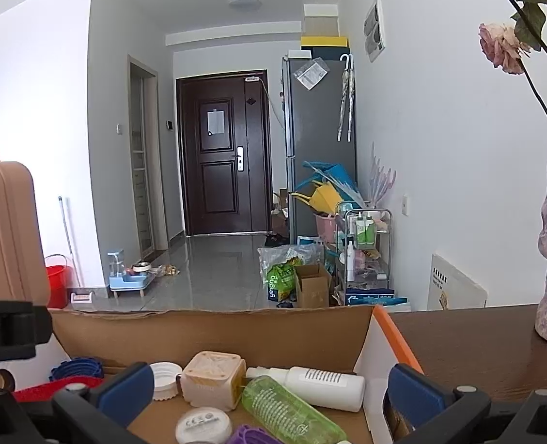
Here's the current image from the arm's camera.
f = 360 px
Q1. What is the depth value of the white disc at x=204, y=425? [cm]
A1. 22.2

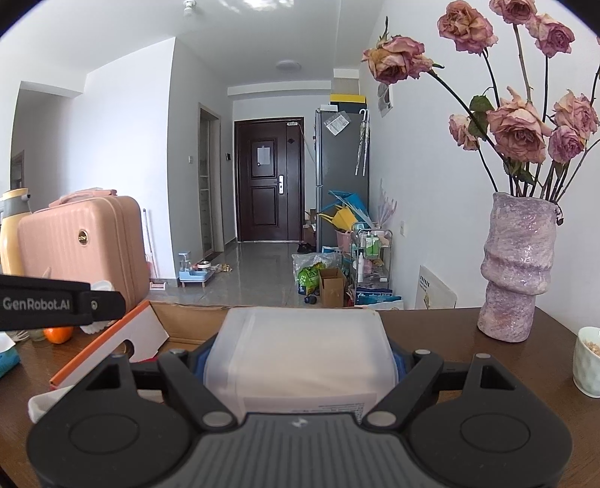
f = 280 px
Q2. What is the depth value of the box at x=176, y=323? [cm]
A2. 39.4

